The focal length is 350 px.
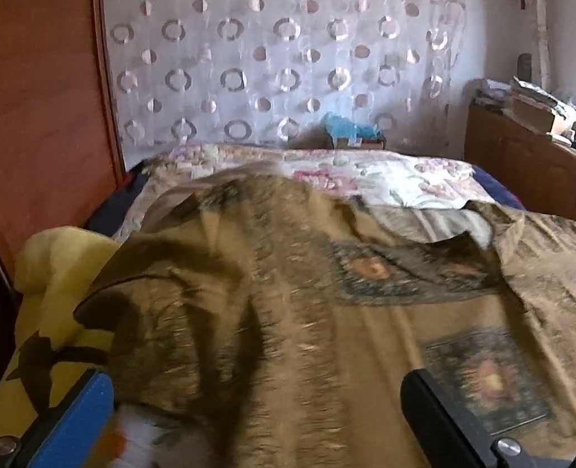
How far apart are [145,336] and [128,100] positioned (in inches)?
79.30

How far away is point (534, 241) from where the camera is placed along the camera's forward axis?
0.378 m

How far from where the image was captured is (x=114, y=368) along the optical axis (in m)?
0.192

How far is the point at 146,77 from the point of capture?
5.781ft

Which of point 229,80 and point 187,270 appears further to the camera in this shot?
point 229,80

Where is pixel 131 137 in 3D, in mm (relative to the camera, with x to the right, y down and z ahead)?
(-932, -616, 1922)

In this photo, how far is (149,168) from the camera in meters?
1.220

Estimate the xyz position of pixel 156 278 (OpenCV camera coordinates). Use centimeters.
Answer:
(-9.5, 3.1, 24.0)

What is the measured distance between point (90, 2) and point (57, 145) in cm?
52.6

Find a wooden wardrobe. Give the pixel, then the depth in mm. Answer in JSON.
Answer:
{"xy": [12, 97], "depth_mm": 505}

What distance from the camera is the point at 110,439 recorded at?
0.515ft

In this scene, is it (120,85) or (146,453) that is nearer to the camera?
(146,453)

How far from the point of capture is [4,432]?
22.4cm

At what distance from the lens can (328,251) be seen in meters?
0.308

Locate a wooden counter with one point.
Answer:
[573,181]

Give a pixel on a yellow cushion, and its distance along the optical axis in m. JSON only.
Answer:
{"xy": [56, 294], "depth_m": 0.330}

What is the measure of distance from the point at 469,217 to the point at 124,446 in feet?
1.464

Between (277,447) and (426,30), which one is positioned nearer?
(277,447)

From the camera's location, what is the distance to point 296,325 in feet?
0.753

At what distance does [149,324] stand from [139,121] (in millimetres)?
2001
